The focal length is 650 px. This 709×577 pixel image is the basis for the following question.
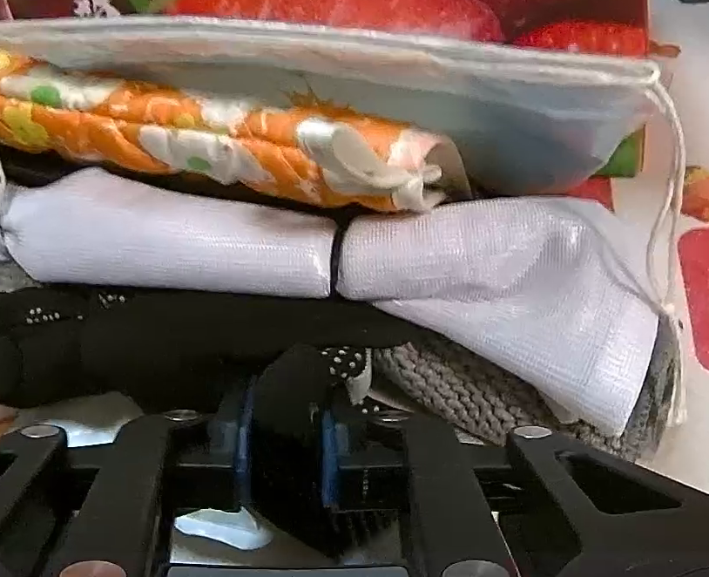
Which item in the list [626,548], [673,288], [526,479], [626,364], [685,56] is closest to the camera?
[626,548]

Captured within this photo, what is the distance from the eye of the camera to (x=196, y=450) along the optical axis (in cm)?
9.2

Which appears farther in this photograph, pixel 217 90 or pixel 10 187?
pixel 10 187

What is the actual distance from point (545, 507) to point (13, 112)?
0.575 ft

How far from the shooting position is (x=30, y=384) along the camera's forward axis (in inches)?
7.08

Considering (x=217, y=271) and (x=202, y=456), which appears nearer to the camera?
(x=202, y=456)

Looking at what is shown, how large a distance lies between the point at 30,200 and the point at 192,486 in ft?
0.420

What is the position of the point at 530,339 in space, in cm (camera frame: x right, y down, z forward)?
(4.1, 1.2, 14.7)

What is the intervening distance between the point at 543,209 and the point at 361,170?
0.048 m

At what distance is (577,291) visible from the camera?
14.9cm

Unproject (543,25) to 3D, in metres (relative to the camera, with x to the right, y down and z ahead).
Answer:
(0.079, -0.105, 0.243)

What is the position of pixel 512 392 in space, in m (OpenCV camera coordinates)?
(0.038, 0.025, 0.151)

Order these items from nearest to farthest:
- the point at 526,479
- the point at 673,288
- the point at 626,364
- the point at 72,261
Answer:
the point at 526,479 → the point at 626,364 → the point at 72,261 → the point at 673,288

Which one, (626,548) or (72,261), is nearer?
(626,548)

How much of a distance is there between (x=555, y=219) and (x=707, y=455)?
8.9 cm

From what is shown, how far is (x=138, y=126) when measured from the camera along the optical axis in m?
0.160

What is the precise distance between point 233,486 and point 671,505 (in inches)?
2.36

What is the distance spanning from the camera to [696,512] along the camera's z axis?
0.067m

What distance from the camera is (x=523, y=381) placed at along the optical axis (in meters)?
0.150

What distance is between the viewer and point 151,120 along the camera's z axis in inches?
6.25

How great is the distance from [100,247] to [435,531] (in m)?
0.134

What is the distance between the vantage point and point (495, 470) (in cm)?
8.8

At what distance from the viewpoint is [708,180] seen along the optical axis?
0.878ft
